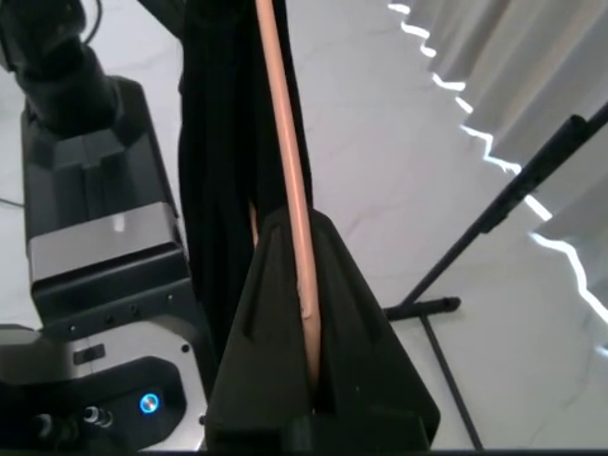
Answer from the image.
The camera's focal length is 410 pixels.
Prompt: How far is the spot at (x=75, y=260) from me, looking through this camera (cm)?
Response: Roughly 36.9 cm.

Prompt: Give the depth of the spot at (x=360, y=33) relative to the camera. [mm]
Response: About 1996 mm from the camera.

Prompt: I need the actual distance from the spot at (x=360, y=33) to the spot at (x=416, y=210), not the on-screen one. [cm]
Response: approx 102.8 cm

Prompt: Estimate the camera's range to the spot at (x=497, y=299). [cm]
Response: About 131.8 cm.

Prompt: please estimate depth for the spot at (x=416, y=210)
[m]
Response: Depth: 1.463 m.

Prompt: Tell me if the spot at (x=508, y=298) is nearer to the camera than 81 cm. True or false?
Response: False

